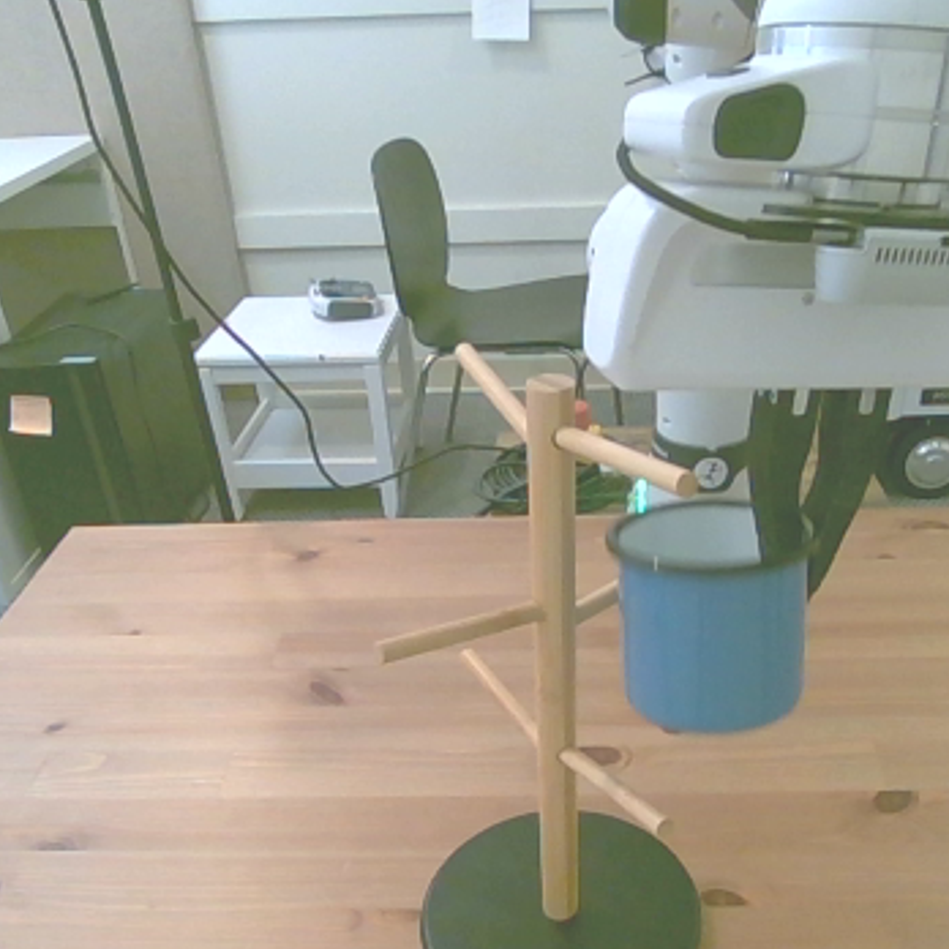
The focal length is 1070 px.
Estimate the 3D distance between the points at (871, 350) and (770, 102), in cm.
10.8
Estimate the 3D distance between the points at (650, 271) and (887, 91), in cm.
9.6
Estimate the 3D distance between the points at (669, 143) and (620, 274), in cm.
4.6
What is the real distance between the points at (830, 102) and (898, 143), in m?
0.028
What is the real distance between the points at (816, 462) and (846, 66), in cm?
15.0
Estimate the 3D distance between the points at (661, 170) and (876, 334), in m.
0.106
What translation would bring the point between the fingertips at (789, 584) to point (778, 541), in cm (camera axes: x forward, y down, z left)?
-2.0, -1.9, 0.9
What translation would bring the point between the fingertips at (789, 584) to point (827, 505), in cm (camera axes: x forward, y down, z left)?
-2.6, -3.3, -1.0
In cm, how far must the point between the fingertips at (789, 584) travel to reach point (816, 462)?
6.2
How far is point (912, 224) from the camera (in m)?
0.391
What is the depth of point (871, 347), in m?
0.421
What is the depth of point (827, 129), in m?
0.362
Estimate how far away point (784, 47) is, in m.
0.372
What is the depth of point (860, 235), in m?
0.403
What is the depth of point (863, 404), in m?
0.439
